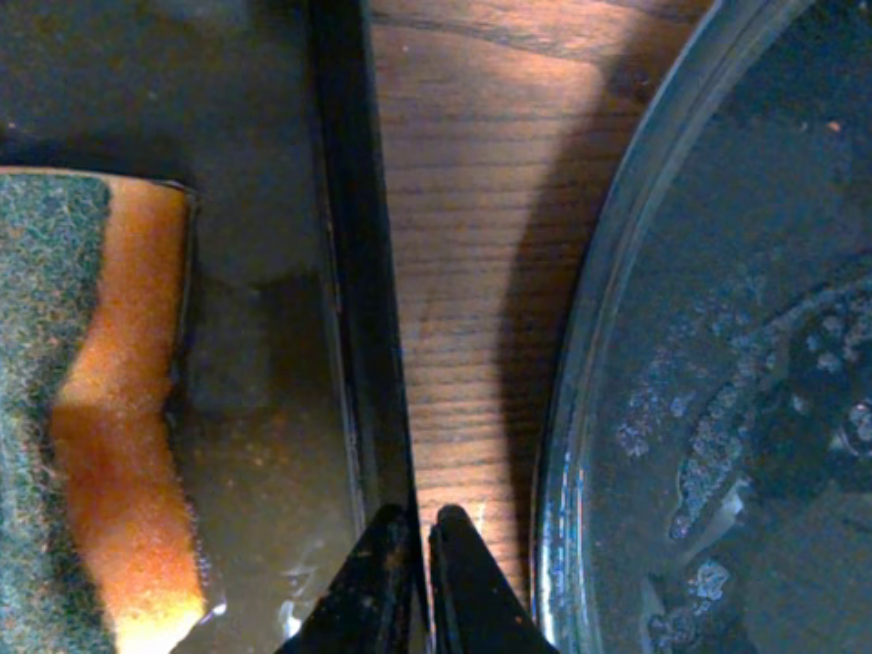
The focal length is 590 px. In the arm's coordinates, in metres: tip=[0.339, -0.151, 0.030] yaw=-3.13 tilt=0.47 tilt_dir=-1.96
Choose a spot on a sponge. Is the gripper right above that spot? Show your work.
Sponge: at (13, 545)
Spot straight below the gripper: (386, 476)
Gap right in the image ~ -0.066 m
Gap up in the image ~ -0.004 m
Image right, in the arm's axes = (cos(yaw), sin(yaw)) = (cos(-3.13), sin(-3.13)) = (-1.000, -0.012)
Image up, in the arm's axes = (-sin(yaw), cos(yaw)) = (0.012, -1.000)
Move = gap right * image right + gap up * image up = -0.066 * (-1.000, -0.012) + (-0.004) * (0.012, -1.000) = (0.066, 0.005) m
Target = tip + move = (0.339, -0.151) + (0.066, 0.005) = (0.405, -0.146) m
Distance to move = sqrt(0.066**2 + 0.005**2) = 0.066 m
Lined up (within 0.02 m)? 0.066 >= 0.02, so no
